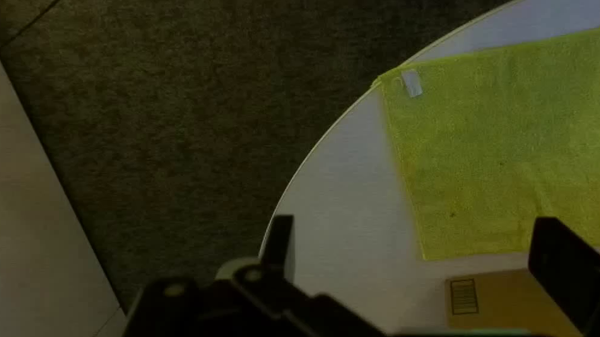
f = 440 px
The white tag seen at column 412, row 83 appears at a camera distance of 2.0 ft.
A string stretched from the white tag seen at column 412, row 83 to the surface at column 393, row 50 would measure 2.5 ft.
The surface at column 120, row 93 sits 5.4 ft from the camera.
